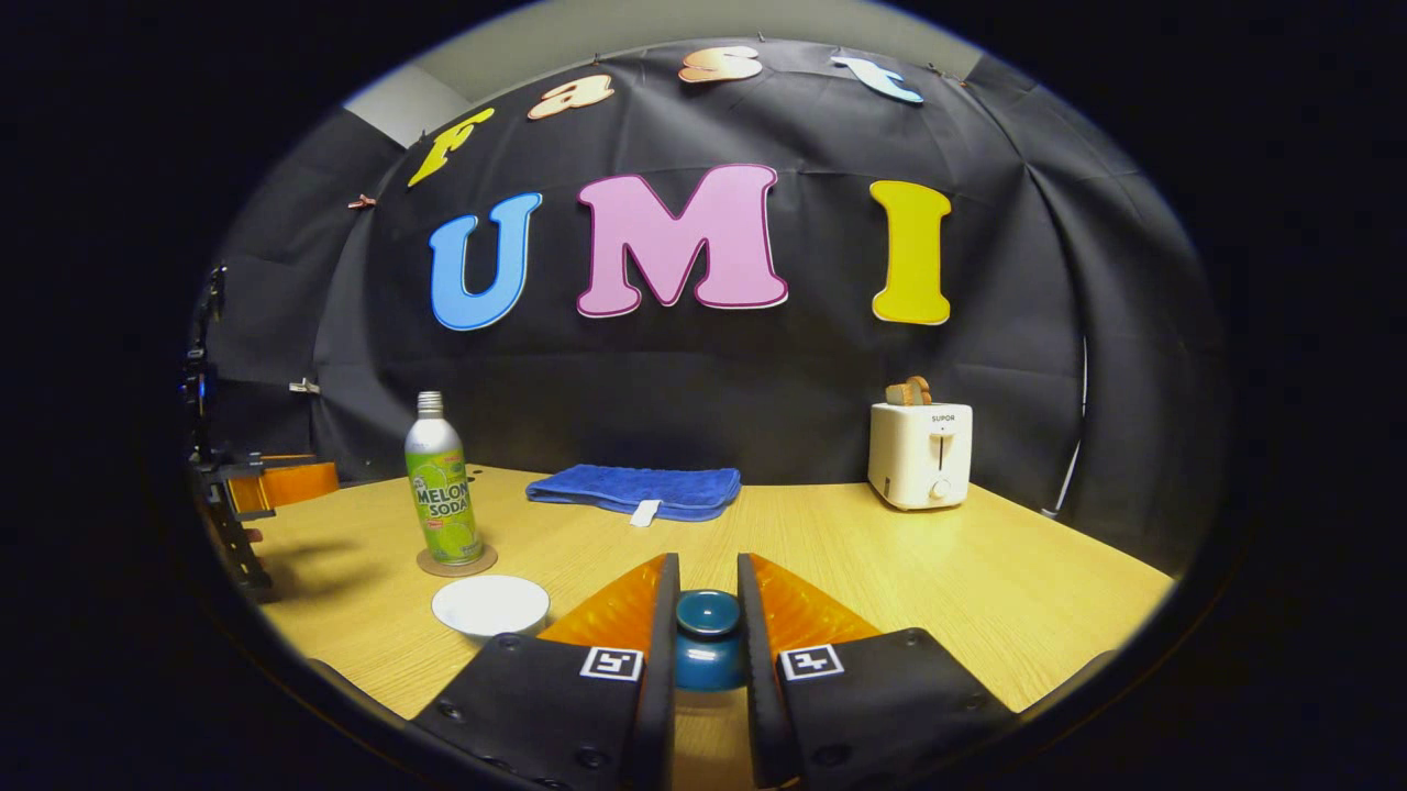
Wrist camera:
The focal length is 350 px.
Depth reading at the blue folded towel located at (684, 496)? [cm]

About 55.3 cm.

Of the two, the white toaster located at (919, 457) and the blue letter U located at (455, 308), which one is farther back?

The blue letter U.

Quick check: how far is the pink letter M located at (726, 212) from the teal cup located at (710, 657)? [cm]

About 67.3 cm.

